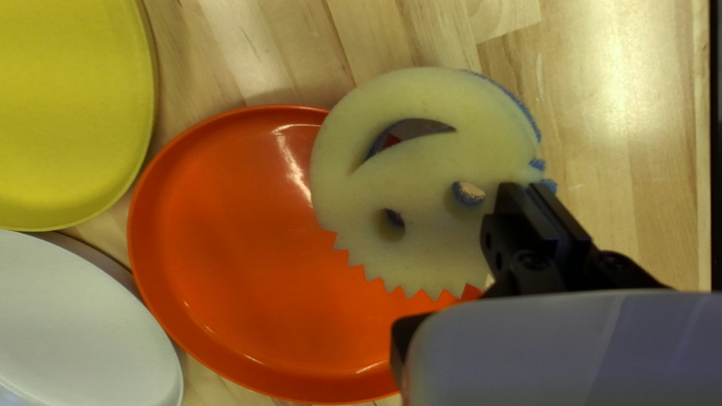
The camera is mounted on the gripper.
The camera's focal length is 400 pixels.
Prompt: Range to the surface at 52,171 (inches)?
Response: It's 11.3 inches away.

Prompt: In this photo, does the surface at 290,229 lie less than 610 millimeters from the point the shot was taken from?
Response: Yes.

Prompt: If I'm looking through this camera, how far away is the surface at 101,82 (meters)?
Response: The surface at 101,82 sits about 0.254 meters away.

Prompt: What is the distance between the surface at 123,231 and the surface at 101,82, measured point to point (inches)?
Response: The distance is about 4.5 inches.

